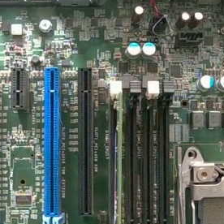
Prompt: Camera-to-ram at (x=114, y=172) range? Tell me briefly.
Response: Roughly 20.0 centimetres.

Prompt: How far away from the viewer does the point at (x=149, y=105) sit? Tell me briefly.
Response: 20.1 centimetres, roughly.

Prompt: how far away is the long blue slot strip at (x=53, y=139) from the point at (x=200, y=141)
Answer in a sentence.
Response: I'd say 9.3 centimetres.

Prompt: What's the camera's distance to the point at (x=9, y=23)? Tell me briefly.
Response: Looks like 20.9 centimetres.

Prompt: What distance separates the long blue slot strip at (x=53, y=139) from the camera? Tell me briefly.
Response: Looks like 19.6 centimetres.

